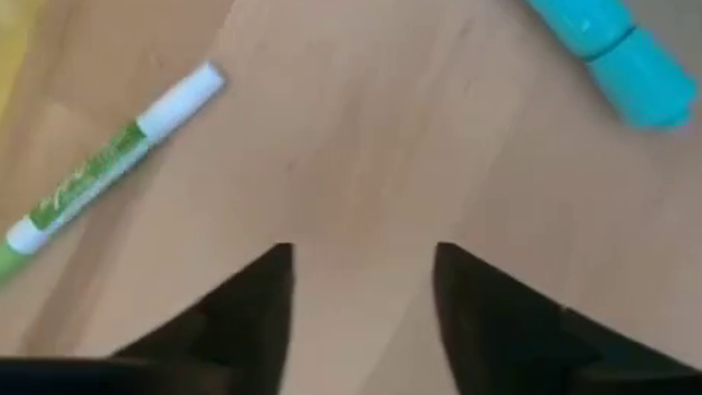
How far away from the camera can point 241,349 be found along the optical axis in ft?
0.204

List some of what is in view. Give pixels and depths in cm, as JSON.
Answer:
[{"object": "green marker", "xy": [76, 187], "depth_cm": 15.6}]

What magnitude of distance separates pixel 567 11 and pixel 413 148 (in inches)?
2.17

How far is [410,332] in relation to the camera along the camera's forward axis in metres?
0.158

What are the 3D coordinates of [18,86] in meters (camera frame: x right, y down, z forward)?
(-0.111, -0.037, 0.154)

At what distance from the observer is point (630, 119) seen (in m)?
0.139

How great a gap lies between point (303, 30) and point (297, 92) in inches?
0.75

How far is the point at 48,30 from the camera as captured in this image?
0.152 meters

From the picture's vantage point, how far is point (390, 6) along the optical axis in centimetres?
14.6

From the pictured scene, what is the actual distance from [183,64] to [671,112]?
14.1 cm

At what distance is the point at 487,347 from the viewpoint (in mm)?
79

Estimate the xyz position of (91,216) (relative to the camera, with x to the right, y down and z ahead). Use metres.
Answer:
(-0.088, 0.006, 0.159)

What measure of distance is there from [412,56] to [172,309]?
0.372 feet

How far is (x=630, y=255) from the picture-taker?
15.2 centimetres

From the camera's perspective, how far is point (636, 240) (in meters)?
0.151
